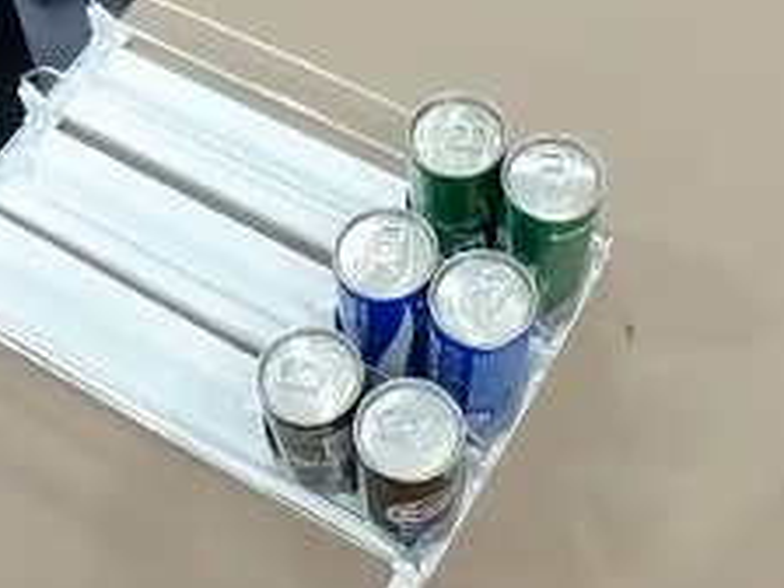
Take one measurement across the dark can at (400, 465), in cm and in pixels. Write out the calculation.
Real size ≈ 4.7 cm
Endpoints: (362, 465), (463, 465)
Size in pixels = 463 − 362 = 101 px
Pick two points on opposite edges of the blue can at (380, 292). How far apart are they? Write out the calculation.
Real size ≈ 4.2 cm
Endpoints: (337, 292), (425, 292)
Size in pixels = 425 − 337 = 88 px
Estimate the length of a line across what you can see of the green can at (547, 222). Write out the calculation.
Real size ≈ 4.7 cm
Endpoints: (502, 222), (596, 222)
Size in pixels = 596 − 502 = 94 px
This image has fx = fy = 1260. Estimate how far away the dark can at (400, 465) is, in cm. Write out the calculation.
Depth = focal length × real size / size in pixels = 1260 × 4.7 / 101 = 58.6 cm
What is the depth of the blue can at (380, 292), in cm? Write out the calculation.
Depth = focal length × real size / size in pixels = 1260 × 4.2 / 88 = 60.1 cm
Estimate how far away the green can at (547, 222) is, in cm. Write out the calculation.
Depth = focal length × real size / size in pixels = 1260 × 4.7 / 94 = 63.0 cm
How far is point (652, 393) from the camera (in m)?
0.712
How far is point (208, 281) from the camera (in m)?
0.759
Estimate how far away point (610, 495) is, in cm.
68.5
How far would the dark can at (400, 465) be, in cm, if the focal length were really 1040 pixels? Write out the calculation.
Depth = focal length × real size / size in pixels = 1040 × 4.7 / 101 = 48.4 cm
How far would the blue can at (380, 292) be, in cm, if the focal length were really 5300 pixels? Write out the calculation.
Depth = focal length × real size / size in pixels = 5300 × 4.2 / 88 = 253.0 cm
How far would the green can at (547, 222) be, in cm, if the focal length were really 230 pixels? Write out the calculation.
Depth = focal length × real size / size in pixels = 230 × 4.7 / 94 = 11.5 cm
